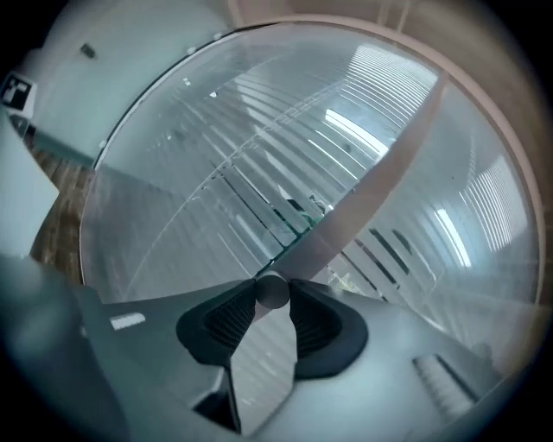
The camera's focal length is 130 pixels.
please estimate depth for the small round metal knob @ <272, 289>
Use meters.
0.108 meters
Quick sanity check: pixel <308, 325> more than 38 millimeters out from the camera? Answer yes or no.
yes
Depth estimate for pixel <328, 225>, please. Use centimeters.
11.0 centimeters
